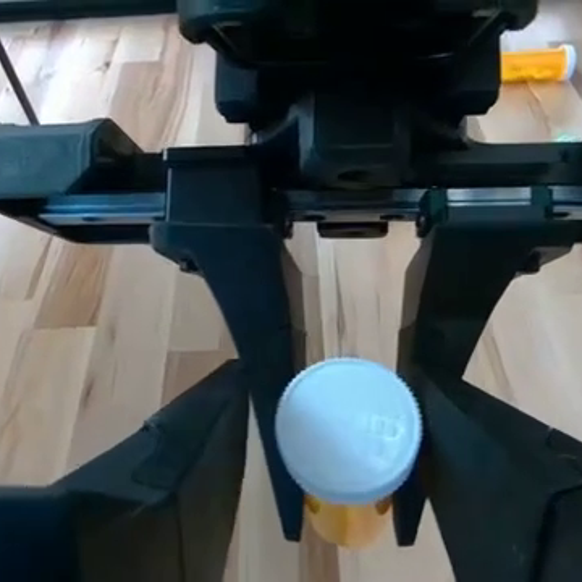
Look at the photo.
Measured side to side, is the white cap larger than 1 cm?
yes
